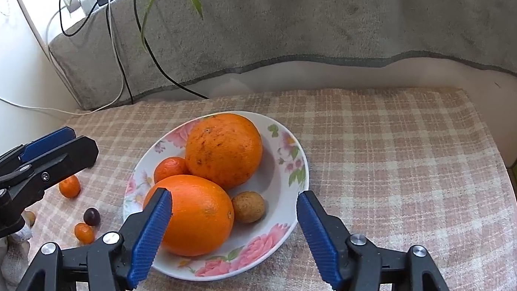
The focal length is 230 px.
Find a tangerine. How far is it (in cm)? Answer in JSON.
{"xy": [223, 148], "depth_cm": 18.3}
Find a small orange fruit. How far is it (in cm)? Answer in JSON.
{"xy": [200, 222], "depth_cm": 14.5}
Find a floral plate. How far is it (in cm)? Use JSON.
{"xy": [281, 175], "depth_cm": 19.7}
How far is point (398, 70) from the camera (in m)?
0.243
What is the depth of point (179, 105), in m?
0.364
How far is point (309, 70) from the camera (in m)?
0.293
